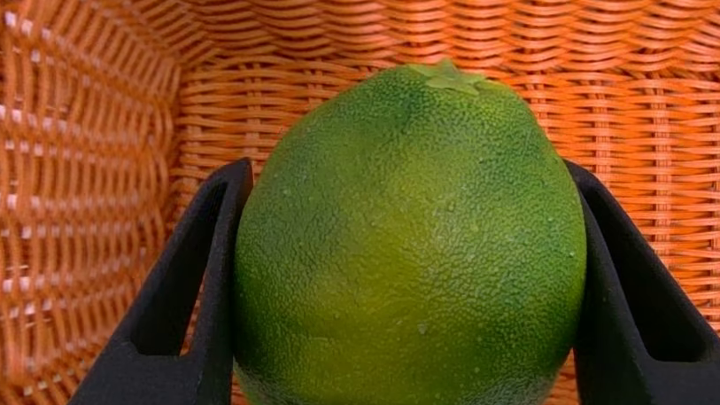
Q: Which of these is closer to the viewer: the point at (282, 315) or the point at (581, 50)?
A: The point at (282, 315) is nearer the lens.
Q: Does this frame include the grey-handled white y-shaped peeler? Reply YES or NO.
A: NO
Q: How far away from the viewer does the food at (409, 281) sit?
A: Close to 3.3 inches.
